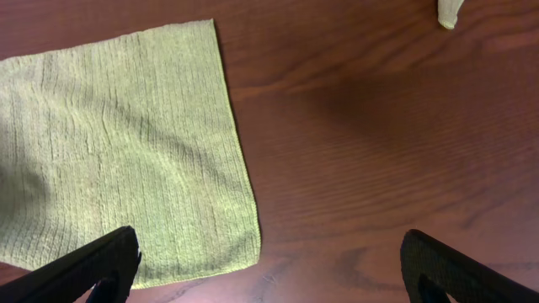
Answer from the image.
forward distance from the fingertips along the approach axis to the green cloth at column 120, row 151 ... 214 mm.
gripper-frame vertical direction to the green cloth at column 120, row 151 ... Down.
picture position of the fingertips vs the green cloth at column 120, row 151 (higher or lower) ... Lower.
